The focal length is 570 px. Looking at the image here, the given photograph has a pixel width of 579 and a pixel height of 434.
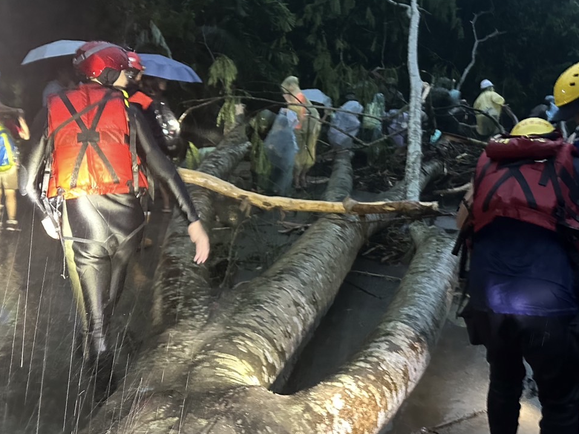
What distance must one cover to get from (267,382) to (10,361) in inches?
62.1

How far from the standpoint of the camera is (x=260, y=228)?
16.3ft

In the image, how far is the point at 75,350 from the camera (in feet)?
8.82

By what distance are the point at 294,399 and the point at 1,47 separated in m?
2.47

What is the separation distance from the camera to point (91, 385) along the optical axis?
100 inches

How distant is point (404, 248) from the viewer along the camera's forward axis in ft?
16.1

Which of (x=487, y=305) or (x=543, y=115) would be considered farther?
(x=543, y=115)

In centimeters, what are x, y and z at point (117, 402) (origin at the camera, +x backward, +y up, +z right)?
(-184, -56, -52)

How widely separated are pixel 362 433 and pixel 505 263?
759 mm

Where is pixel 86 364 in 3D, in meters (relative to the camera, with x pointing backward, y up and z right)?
(-2.49, -0.61, -0.83)

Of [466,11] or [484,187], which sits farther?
[466,11]

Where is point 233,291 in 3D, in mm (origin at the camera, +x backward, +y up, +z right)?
(-2972, -376, -278)

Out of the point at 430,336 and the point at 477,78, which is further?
the point at 477,78

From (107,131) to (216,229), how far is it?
8.25ft

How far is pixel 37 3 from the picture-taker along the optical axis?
10.3 feet

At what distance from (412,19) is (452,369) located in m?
3.83

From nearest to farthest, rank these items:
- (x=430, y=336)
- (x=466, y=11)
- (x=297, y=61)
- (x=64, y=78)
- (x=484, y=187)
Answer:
1. (x=484, y=187)
2. (x=64, y=78)
3. (x=430, y=336)
4. (x=297, y=61)
5. (x=466, y=11)

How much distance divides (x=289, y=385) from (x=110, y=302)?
3.60ft

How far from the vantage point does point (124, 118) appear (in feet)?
6.58

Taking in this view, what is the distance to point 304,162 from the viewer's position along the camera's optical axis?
6.04m

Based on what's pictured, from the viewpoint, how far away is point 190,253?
129 inches

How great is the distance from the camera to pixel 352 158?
6.41 meters

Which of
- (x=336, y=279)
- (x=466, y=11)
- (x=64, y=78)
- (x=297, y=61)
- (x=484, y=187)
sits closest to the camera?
(x=484, y=187)
